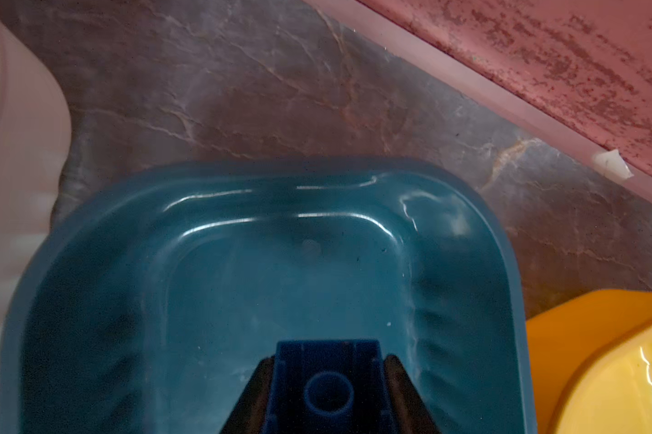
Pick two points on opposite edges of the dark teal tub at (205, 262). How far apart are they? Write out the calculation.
Physical span ≈ 16.2 cm
Edges: (7, 316), (523, 316)
Span in pixels = 523 - 7 = 516 px
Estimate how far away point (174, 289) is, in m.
0.144
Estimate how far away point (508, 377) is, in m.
0.119
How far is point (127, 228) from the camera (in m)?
0.102
